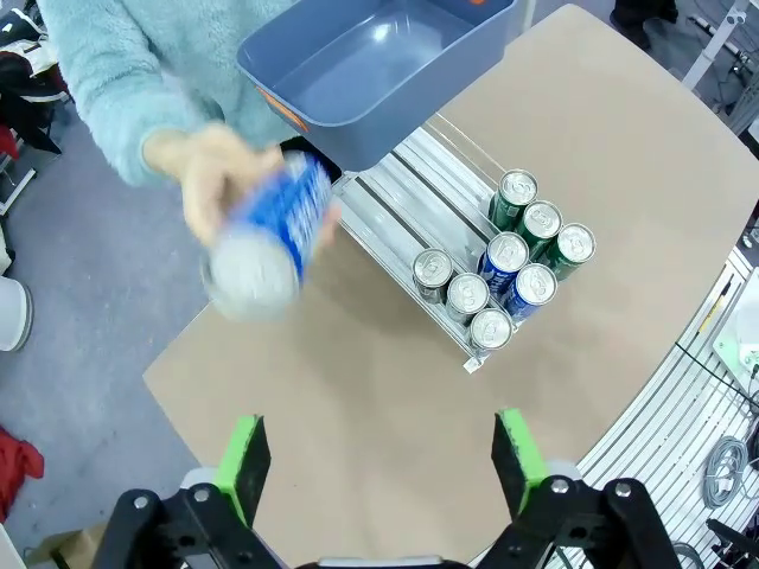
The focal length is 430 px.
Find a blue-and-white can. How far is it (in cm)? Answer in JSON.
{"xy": [534, 287], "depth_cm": 49.6}
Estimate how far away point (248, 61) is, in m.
0.42
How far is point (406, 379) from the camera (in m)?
0.63
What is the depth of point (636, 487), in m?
0.09
